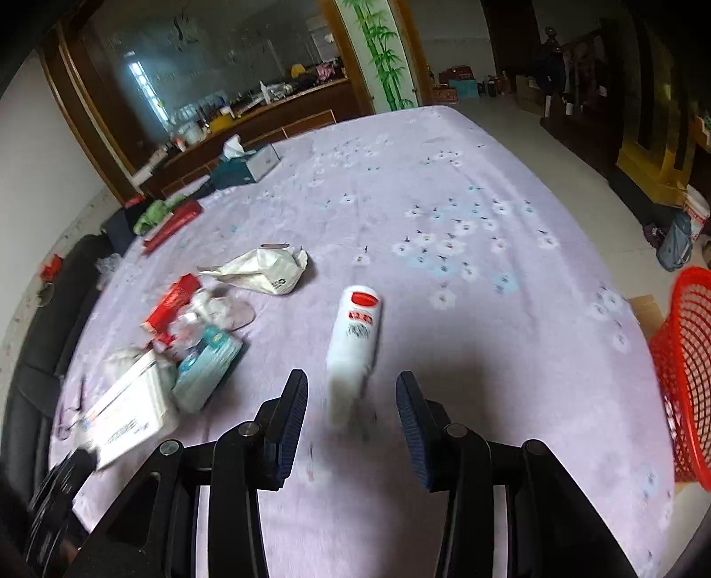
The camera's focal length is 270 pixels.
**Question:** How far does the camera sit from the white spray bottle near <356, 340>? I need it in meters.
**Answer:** 0.171

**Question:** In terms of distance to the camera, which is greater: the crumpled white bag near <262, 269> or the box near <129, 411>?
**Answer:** crumpled white bag

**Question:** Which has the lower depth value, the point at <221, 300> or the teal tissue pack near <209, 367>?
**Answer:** teal tissue pack near <209, 367>

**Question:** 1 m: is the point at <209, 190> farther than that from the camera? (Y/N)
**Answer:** N

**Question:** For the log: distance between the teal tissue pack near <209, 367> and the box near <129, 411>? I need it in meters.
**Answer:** 0.085

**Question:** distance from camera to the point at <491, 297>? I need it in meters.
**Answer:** 0.185

